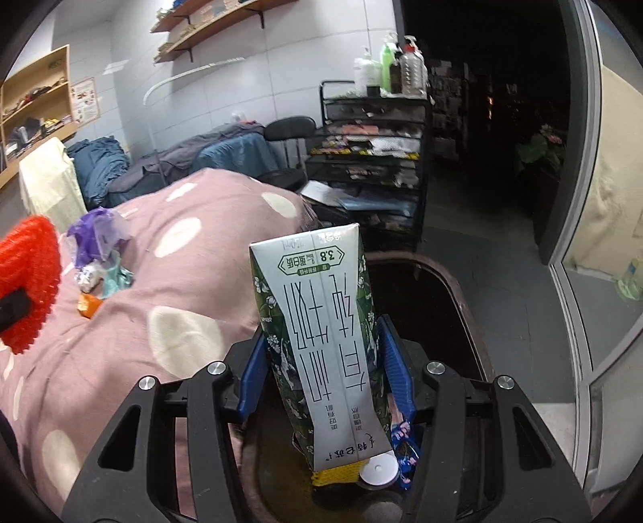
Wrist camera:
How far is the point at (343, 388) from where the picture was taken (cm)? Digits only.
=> 9.4
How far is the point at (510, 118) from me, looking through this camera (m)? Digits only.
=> 2.002
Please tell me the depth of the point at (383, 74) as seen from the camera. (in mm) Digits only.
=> 665
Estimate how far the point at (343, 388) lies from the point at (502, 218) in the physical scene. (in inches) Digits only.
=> 80.1
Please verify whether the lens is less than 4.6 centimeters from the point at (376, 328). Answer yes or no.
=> no
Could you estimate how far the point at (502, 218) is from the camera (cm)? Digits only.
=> 155.6
